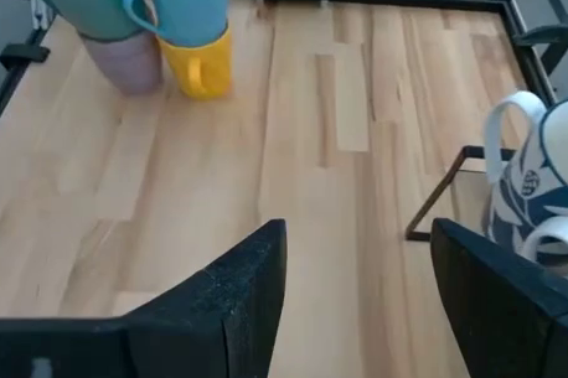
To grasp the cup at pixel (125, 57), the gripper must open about 2.9 in.
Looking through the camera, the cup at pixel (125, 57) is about 18.6 in away.
